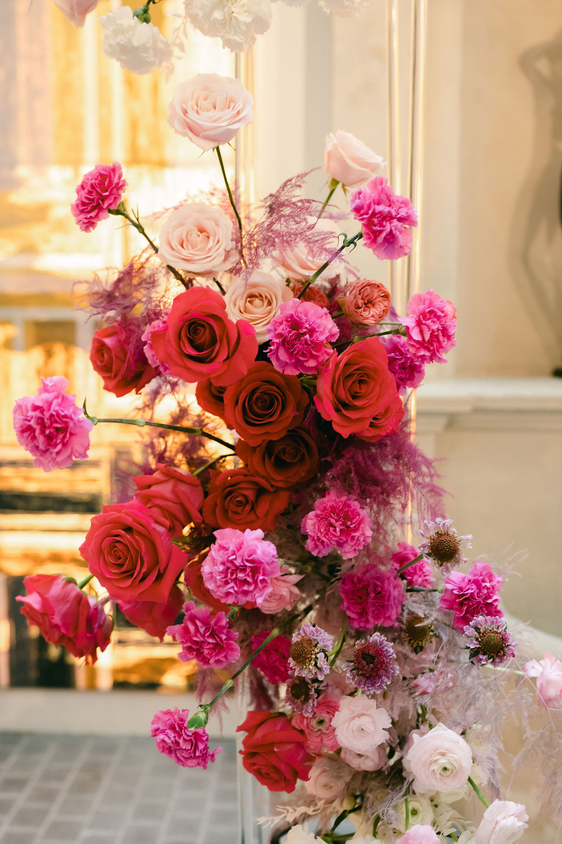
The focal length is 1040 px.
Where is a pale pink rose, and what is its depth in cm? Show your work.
Position in the image: (209, 109)
Opposite edges: (168, 117), (253, 101)
Size in pixels = √((253 - 168)² + (117 - 101)²) = 86 px
Actual size ≈ 6.5 cm
Distance = focal length · actual size / size in pixels = 1040 · 6.5 / 86 = 78.6 cm
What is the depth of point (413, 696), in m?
0.83
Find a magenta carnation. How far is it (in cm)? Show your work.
Position in the image: (51, 425)
Opposite edges: (41, 378), (65, 468)
Size in pixels = √((65 - 41)² + (468 - 378)²) = 93 px
Actual size ≈ 7.1 cm
Distance = focal length · actual size / size in pixels = 1040 · 7.1 / 93 = 79.4 cm
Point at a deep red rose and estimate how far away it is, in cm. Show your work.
Position in the image: (204, 339)
Opposite edges: (168, 315), (247, 369)
Size in pixels = √((247 - 168)² + (369 - 315)²) = 96 px
Actual size ≈ 7.0 cm
Distance = focal length · actual size / size in pixels = 1040 · 7.0 / 96 = 75.8 cm
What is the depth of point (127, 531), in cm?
77.9
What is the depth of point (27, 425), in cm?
79.8
